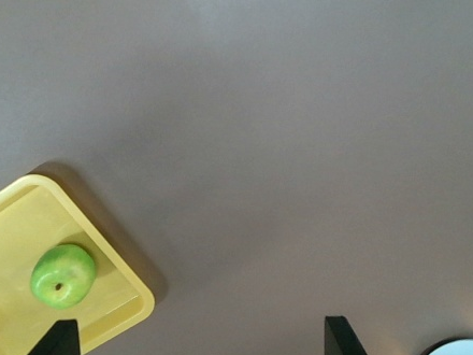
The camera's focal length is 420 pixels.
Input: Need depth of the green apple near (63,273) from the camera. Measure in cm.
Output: ~53.1 centimetres
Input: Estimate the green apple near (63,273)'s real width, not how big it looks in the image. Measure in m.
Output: ~0.075 metres
